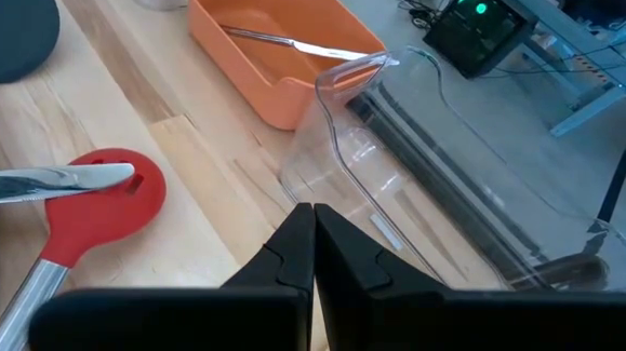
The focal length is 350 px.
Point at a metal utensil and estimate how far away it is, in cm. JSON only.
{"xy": [0, 187], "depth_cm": 20.2}
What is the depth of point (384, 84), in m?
0.38
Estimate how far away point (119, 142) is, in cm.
28.7
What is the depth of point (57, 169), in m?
0.21
